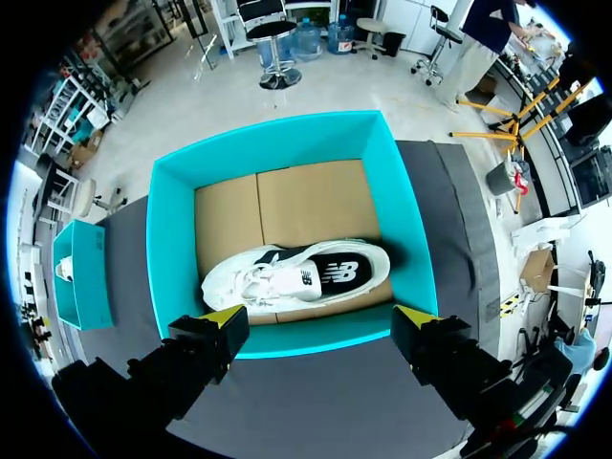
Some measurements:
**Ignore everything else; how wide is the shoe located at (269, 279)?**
8.1 cm

